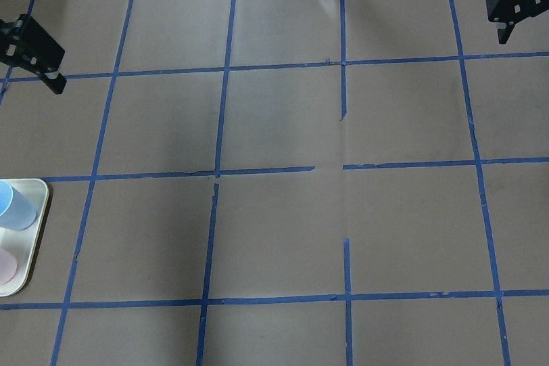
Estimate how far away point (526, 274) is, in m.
0.783
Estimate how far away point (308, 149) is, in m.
0.907
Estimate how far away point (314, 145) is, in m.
0.906
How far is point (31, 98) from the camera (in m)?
0.992
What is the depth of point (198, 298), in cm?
79.9
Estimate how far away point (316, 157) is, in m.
0.897
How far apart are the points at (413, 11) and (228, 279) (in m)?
0.681
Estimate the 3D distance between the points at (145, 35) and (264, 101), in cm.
33.1
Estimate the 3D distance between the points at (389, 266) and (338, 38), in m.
0.500
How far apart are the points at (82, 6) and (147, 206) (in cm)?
55.2
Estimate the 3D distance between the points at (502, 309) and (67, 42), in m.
1.040
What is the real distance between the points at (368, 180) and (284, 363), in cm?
34.2
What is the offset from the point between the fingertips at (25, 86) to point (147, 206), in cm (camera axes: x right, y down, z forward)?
2.2, 16.3, 31.2
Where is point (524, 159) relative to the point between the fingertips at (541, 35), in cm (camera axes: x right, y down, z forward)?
10.6, 13.5, 31.4
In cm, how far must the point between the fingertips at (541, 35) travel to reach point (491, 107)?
37.0
